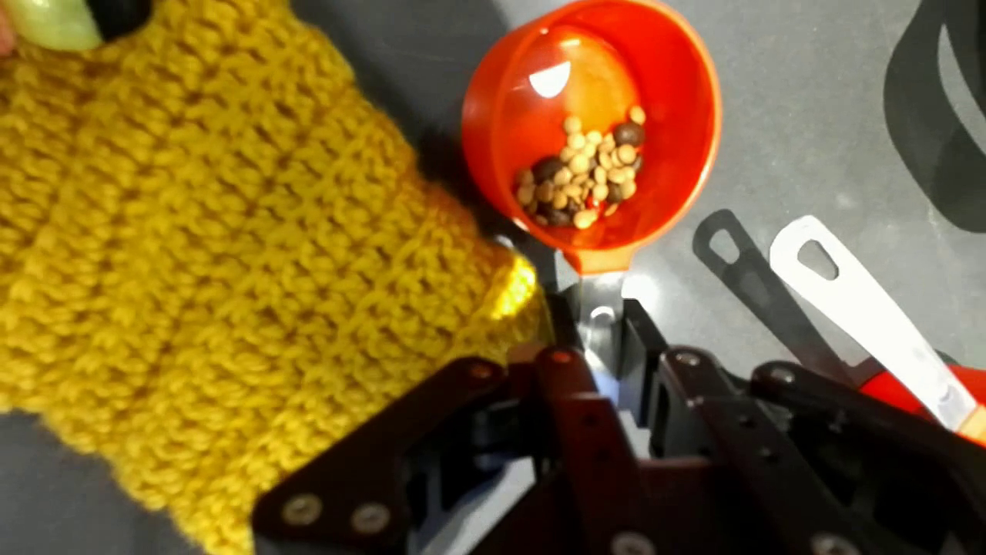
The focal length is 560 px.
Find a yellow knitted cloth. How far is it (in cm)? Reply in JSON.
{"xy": [192, 231], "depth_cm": 13.2}
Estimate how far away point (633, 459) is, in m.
0.088
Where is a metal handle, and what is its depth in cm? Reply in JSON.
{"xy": [601, 304], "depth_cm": 15.3}
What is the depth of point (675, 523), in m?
0.080
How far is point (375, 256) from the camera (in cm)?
13.9
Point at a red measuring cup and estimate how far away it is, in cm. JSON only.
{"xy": [685, 109], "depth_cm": 14.8}
